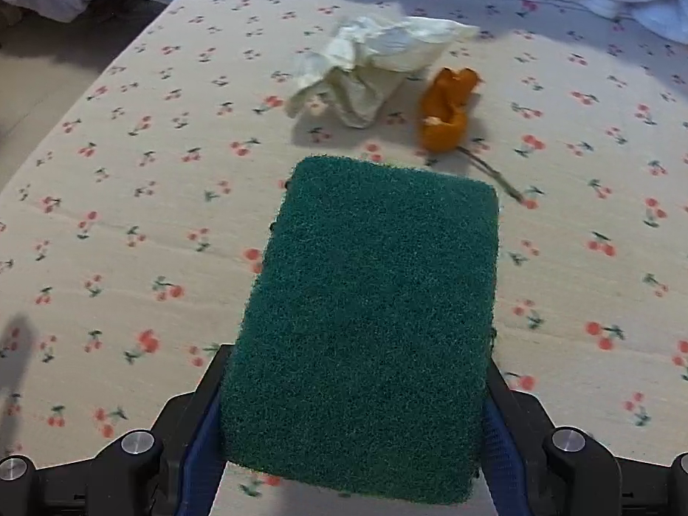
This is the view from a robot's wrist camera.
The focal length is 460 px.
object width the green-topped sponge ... 2 in
